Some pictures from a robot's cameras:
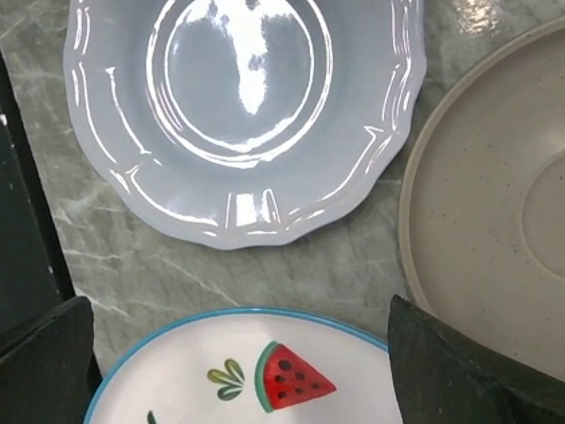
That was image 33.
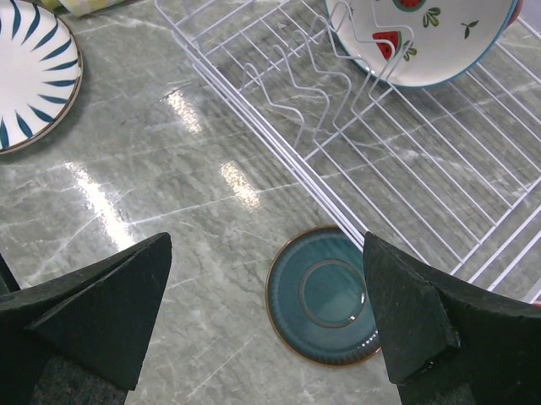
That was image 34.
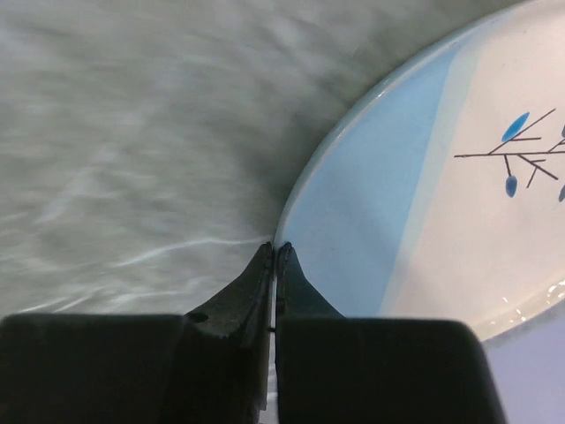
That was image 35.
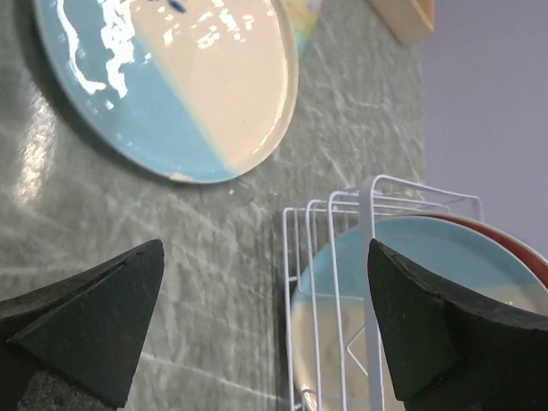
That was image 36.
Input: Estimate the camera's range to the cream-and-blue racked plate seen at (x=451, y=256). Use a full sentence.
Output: As far as I can tell, the cream-and-blue racked plate seen at (x=451, y=256) is 26.6 cm from the camera.
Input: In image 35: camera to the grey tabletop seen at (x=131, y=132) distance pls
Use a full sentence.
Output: The range from the camera to the grey tabletop seen at (x=131, y=132) is 11.7 cm.
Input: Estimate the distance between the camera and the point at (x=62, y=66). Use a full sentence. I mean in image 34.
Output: Seen from the camera, the point at (x=62, y=66) lies at a depth of 38.9 cm.
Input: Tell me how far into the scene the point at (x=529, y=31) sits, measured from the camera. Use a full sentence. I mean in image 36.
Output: The range from the camera to the point at (x=529, y=31) is 56.9 cm.
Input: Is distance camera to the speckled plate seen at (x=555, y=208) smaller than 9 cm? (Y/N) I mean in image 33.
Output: N.
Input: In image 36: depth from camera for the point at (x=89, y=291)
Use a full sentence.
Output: The distance between the lens and the point at (x=89, y=291) is 9.2 cm.
